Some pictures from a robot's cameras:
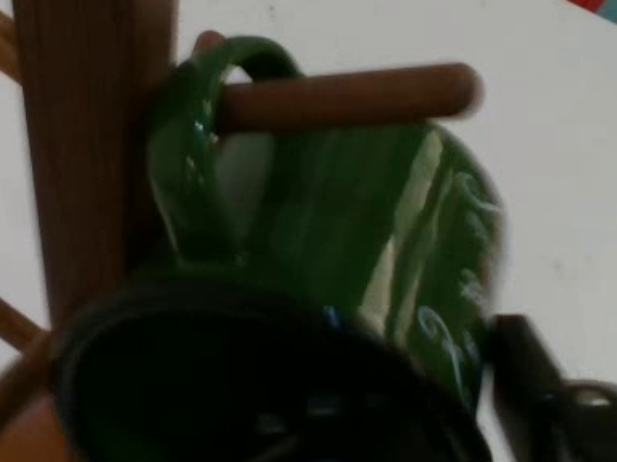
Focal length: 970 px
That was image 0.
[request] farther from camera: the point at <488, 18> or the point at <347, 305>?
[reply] The point at <488, 18>.
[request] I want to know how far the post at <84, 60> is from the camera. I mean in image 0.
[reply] 176 millimetres.
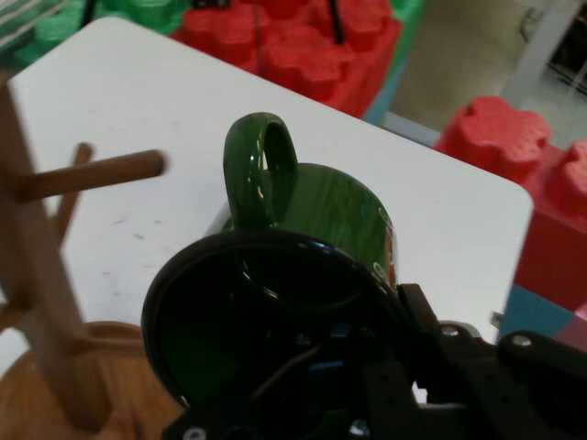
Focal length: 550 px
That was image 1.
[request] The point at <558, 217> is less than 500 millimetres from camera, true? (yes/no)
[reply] No.
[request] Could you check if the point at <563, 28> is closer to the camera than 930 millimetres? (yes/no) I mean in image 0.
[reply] Yes.
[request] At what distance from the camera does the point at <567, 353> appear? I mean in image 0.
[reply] 490 millimetres.
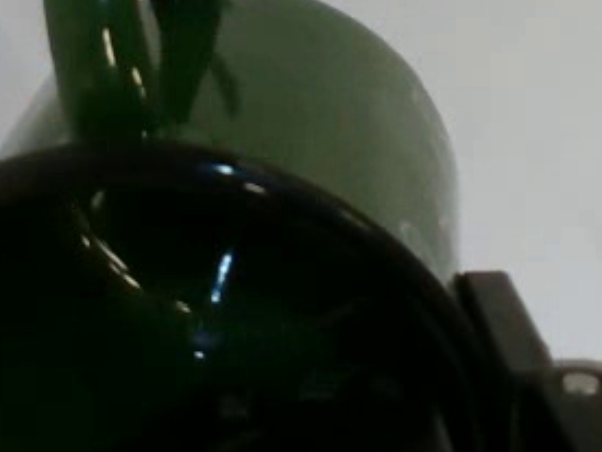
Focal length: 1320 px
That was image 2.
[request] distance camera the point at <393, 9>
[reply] 438 millimetres.
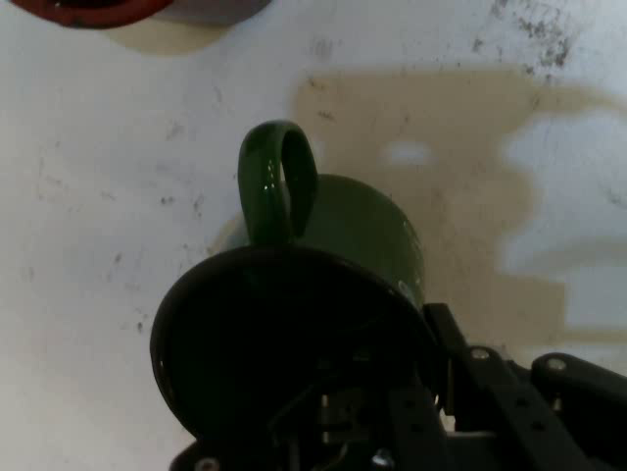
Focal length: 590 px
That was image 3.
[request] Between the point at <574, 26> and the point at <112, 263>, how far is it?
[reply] 225 millimetres.
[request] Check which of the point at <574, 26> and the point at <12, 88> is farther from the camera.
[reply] The point at <12, 88>.
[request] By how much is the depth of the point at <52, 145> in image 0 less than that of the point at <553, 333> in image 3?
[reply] 51 millimetres.
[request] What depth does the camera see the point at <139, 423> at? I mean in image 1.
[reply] 411 millimetres.
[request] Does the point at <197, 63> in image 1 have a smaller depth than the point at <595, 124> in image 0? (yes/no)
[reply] No.
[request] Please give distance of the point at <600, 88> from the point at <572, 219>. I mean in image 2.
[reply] 43 millimetres.
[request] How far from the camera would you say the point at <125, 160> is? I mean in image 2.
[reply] 144 millimetres.
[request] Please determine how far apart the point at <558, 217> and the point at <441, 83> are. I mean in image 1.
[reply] 1022 millimetres.
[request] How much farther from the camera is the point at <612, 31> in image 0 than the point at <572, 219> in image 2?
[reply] 220 millimetres.
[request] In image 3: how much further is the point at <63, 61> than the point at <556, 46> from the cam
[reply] 51 millimetres.
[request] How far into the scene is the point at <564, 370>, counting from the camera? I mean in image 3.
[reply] 137 millimetres.
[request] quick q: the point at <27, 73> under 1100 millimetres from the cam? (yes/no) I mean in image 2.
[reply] Yes.
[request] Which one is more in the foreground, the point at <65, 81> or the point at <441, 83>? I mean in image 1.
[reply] The point at <65, 81>.
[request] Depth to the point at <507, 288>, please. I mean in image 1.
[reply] 555 millimetres.
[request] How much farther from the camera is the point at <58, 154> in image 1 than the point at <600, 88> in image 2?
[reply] 169 millimetres.
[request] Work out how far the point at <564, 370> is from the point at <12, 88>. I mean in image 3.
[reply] 265 millimetres.
